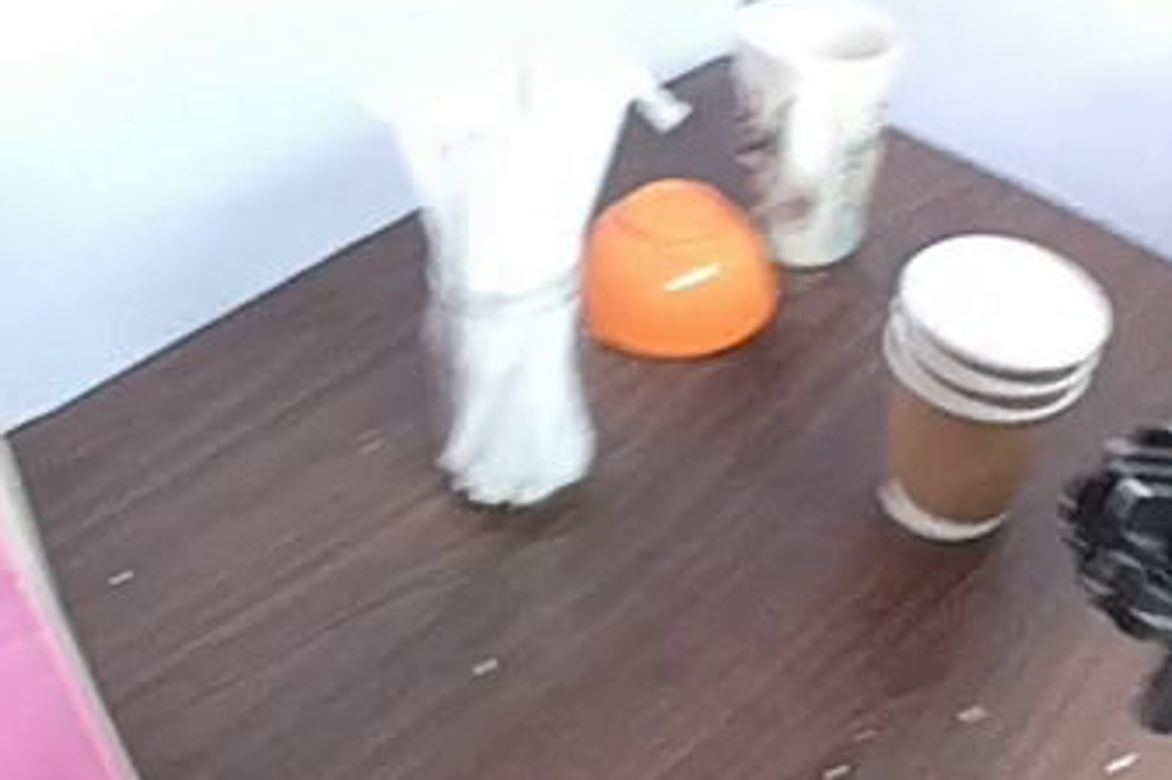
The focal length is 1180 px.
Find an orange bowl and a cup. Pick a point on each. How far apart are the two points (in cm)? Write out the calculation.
Orange bowl: at (676, 278), depth: about 61.4 cm
Cup: at (995, 330), depth: about 44.4 cm
Difference across the image: about 10.9 cm
Depth difference = 61.4 - 44.4 = 17.0 cm
Straight-line distance = sqrt(difference across the image^2 + depth difference^2) = sqrt(10.9^2 + 17.0^2) = 20.2 cm
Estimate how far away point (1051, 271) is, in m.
0.471
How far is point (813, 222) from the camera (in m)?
0.654
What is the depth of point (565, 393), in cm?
52.6
